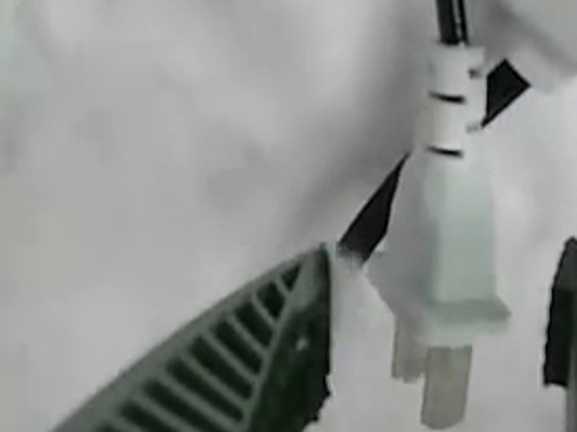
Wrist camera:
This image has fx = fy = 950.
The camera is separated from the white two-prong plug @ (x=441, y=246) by 13.2 centimetres.
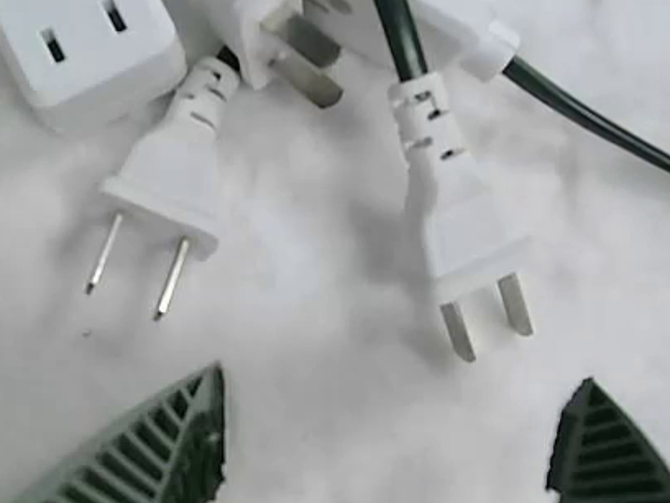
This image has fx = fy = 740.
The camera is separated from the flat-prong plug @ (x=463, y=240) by 13.6 centimetres.
